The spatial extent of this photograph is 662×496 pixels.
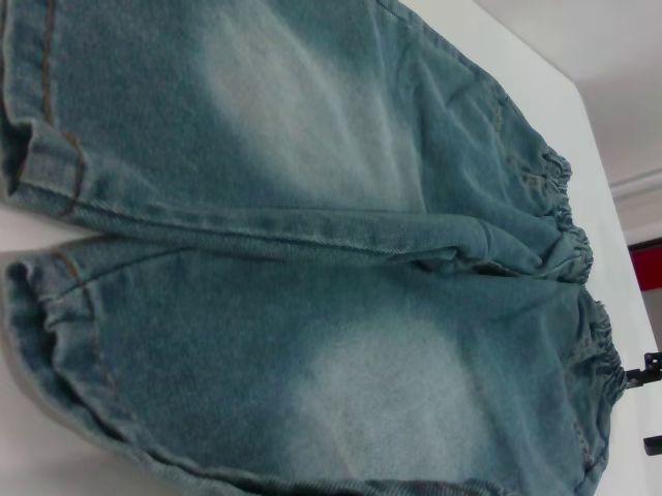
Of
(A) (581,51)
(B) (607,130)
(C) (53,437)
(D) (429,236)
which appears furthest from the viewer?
(B) (607,130)

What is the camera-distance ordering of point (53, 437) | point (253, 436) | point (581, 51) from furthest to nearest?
point (581, 51) → point (253, 436) → point (53, 437)

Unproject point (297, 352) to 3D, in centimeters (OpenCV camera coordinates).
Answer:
(-1.0, 4.0, 24.8)

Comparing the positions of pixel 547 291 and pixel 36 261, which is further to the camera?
pixel 547 291

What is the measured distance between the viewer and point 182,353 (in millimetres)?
205

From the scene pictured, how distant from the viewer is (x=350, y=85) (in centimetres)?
35.0

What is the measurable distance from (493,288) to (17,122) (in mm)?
290

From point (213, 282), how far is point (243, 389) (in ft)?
0.13

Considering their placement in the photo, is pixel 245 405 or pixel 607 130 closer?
pixel 245 405

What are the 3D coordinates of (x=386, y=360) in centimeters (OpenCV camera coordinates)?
(2.9, 5.1, 29.5)

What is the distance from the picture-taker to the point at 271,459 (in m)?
0.22

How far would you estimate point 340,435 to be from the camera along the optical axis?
255 mm

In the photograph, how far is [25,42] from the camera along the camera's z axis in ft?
0.65

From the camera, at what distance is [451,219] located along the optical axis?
0.31 metres

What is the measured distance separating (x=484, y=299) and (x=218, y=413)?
0.22 meters

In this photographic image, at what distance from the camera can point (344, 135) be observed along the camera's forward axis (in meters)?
0.33

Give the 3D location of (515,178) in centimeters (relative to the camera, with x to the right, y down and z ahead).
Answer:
(16.1, -6.1, 53.2)

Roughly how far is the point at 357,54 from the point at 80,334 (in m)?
0.25

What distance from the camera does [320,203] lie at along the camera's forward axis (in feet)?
0.97

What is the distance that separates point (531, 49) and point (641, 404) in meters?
0.38

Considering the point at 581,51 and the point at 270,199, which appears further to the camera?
the point at 581,51

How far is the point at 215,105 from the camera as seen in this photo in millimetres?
257

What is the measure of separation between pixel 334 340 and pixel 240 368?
5.8 centimetres
